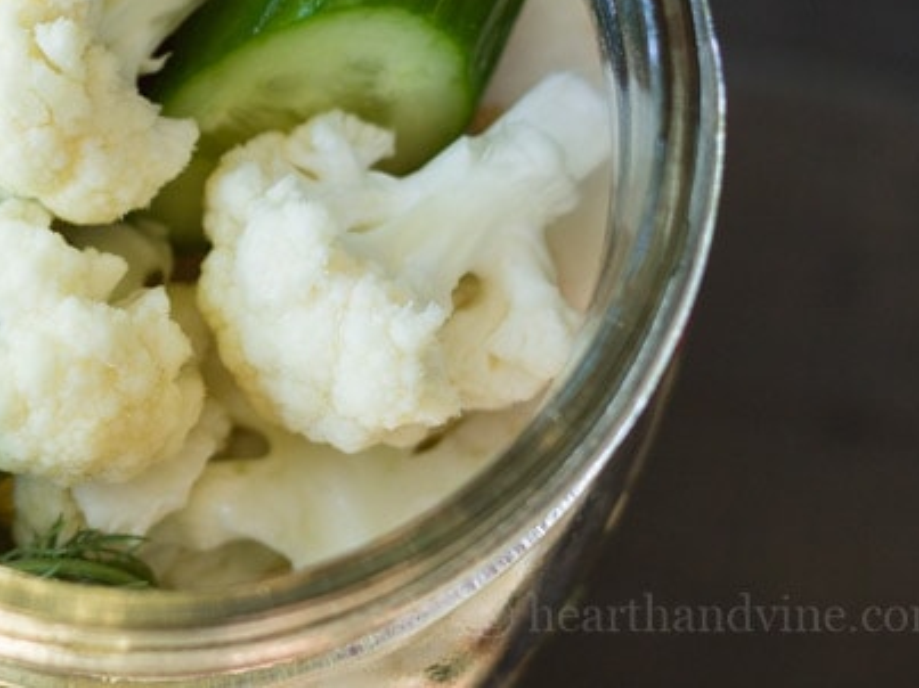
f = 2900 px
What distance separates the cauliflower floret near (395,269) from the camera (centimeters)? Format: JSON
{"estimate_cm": 21.7}

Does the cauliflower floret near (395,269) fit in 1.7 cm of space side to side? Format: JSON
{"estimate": false}

